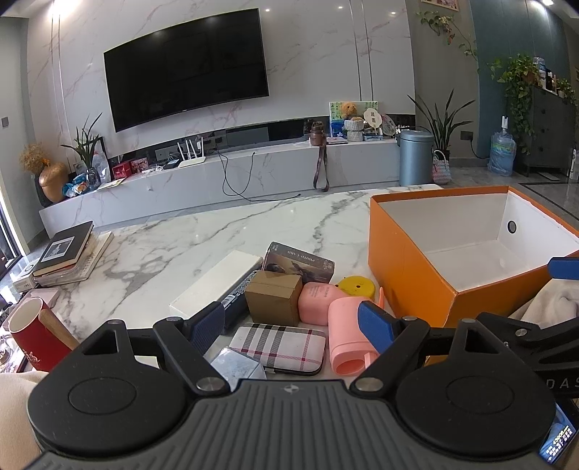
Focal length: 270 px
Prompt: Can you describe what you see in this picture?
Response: A marble-look table in a living space holds assorted boxes, pink items and an orange bin with a white interior, with a wall-mounted TV in the background.

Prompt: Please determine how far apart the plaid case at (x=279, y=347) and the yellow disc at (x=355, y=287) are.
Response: 13.2cm.

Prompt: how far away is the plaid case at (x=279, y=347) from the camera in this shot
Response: 27.4cm.

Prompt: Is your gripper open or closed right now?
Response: The gripper is open.

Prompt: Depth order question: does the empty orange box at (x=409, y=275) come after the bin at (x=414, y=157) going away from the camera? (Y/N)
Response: N.

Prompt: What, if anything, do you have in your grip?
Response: Nothing

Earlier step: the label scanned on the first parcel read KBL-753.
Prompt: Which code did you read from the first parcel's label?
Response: KBL-753

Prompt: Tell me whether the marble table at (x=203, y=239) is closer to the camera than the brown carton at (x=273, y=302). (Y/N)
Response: N.

